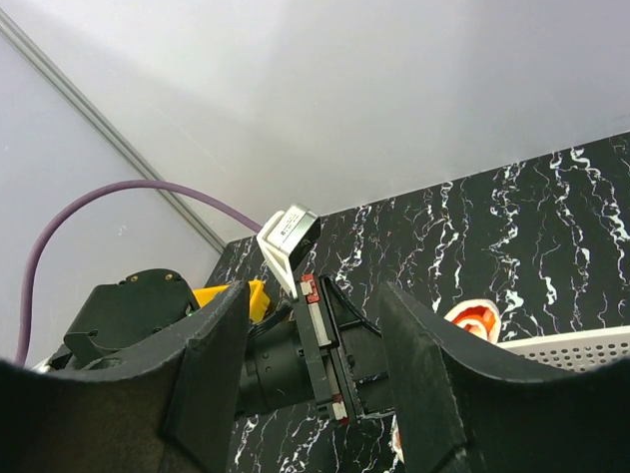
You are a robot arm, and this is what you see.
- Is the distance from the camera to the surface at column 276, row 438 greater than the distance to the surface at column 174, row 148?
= no
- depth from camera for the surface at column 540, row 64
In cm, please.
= 68.0
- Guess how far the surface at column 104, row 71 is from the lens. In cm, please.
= 92.9
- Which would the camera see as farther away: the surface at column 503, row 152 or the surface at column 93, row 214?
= surface at column 93, row 214
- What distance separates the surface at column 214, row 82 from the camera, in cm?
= 87.3
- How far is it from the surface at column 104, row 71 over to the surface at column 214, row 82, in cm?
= 28.6
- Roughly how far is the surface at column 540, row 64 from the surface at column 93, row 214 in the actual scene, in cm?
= 103.6
